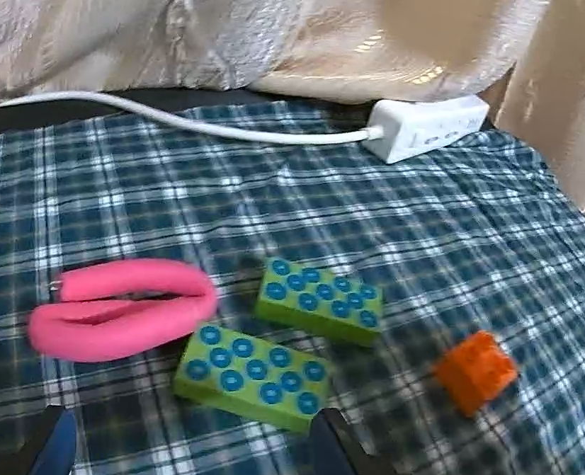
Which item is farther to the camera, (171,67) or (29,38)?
(171,67)

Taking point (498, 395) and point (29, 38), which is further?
point (29, 38)

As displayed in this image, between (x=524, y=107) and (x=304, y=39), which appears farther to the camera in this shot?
(x=524, y=107)

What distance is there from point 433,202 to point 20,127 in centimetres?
31.7

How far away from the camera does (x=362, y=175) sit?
1.057ft

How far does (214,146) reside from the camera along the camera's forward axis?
0.304 m

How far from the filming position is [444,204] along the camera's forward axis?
327 millimetres

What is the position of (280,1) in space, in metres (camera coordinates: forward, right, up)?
(0.268, 0.001, 0.161)

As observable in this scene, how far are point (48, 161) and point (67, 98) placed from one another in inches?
3.36

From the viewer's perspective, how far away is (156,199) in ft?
0.809

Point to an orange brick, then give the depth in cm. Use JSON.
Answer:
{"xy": [476, 372], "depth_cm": 19.2}

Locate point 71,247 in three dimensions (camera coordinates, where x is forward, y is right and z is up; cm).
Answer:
(20.5, -11.3, -0.3)

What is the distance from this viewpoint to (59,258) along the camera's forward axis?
19.8cm

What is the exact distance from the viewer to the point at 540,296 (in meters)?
0.279

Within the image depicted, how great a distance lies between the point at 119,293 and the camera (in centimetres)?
17.8

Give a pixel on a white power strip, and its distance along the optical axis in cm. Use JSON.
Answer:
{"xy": [430, 131], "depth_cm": 36.2}

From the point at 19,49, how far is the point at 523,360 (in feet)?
1.301

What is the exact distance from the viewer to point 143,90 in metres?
0.331

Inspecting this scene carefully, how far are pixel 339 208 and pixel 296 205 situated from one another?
0.098 ft
